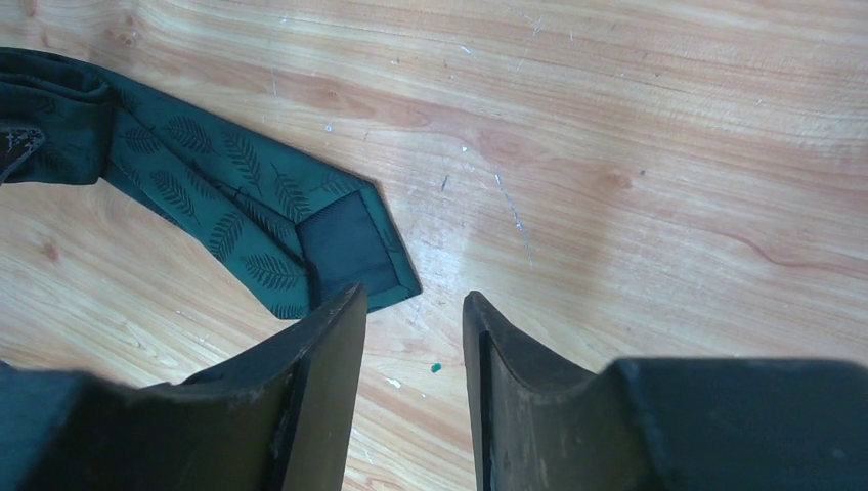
What distance lies between the dark green leaf-printed fabric necktie at x=288, y=217 and the tips of the gripper? (in cm)
Answer: Close to 10.6 cm.
